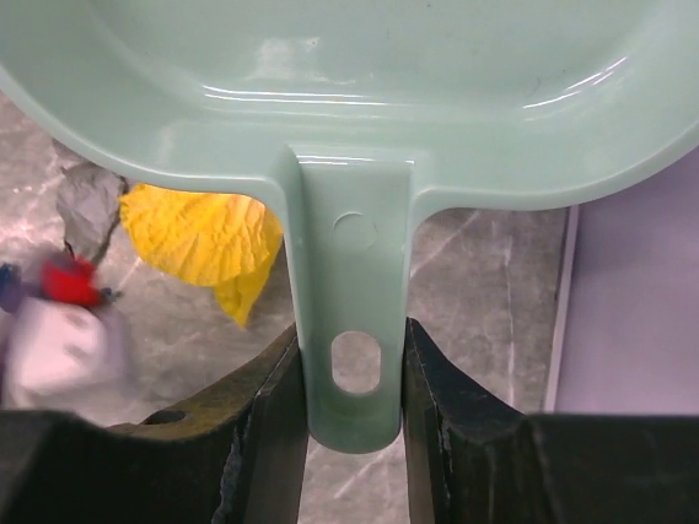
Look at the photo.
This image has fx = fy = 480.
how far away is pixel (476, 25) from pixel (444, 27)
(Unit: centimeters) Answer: 0.7
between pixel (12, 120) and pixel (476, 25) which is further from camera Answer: pixel (12, 120)
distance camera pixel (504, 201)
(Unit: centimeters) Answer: 9.2
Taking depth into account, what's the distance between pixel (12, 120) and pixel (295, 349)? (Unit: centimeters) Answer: 48.0
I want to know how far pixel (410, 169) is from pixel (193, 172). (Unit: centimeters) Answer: 4.3
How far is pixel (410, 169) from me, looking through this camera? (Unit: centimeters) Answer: 9.7
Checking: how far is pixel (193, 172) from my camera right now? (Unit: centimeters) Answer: 9.6
